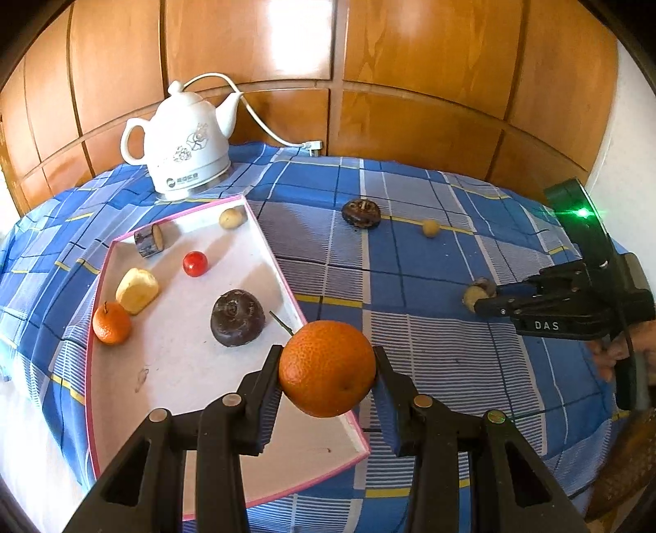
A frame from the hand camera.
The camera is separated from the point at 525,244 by 325 mm.
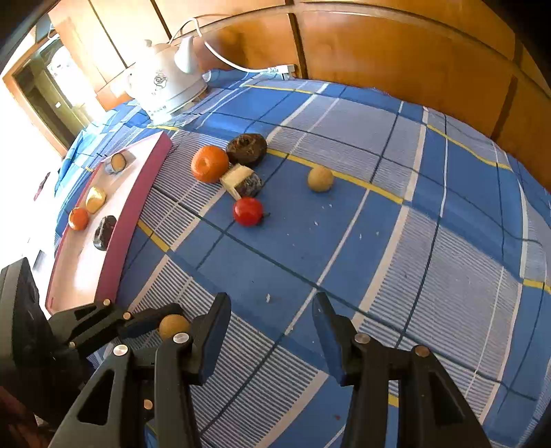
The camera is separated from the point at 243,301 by 161 mm.
